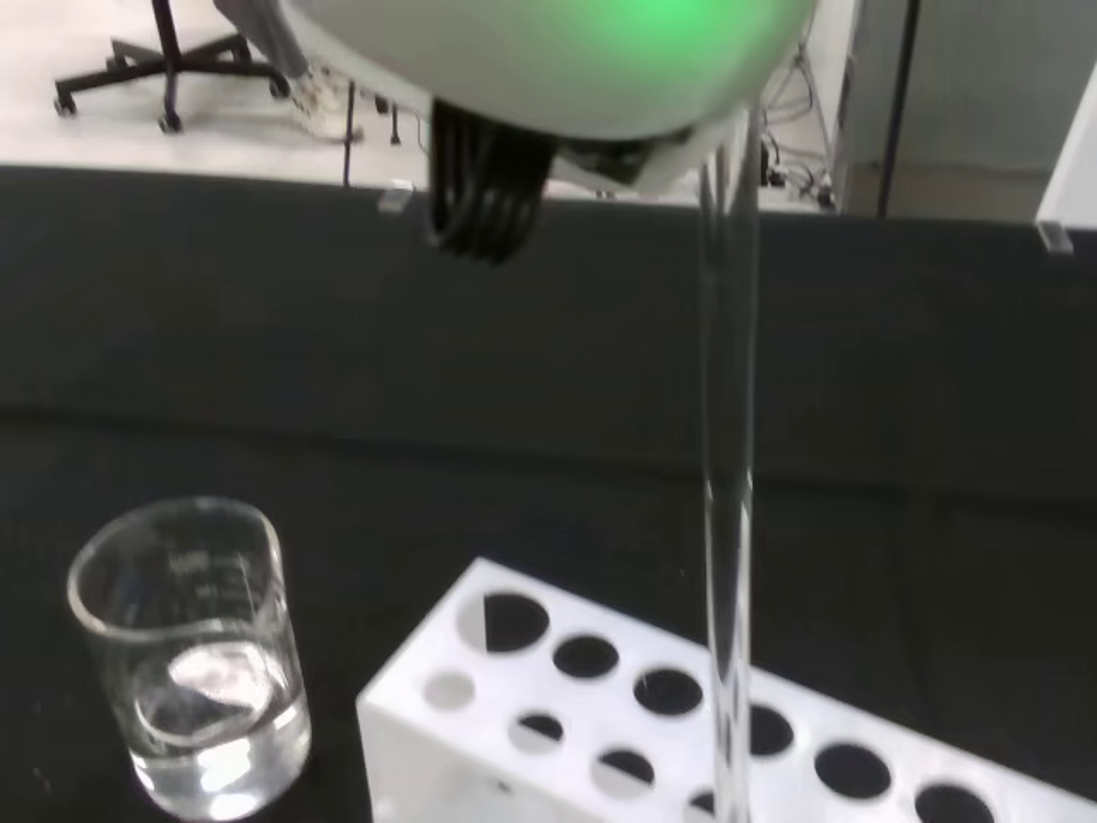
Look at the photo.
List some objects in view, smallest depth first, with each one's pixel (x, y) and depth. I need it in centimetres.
white test tube rack: [518, 698], 31.8 cm
clear glass beaker: [180, 604], 39.7 cm
white shoe: [319, 108], 286.8 cm
black office chair: [228, 55], 332.2 cm

